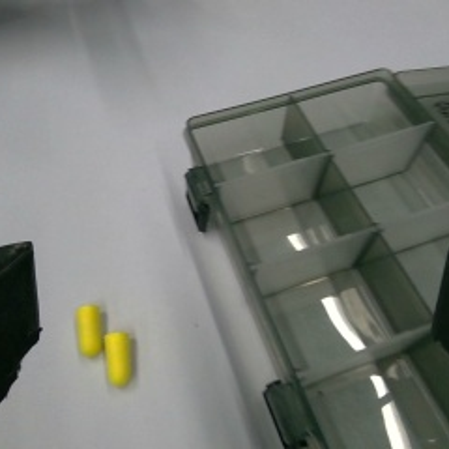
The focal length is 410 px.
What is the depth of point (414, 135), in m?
0.224
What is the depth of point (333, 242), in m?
0.186
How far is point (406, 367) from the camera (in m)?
0.193
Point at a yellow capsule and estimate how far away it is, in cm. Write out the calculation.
Location: (116, 341)
Opposite edges: (116, 333), (120, 385)
Span in the image = √((120 - 116)² + (385 - 333)²) = 52 px
True span ≈ 2.4 cm
Distance from the camera = focal length × true span / span in the image = 410 × 2.4 / 52 = 18.9 cm
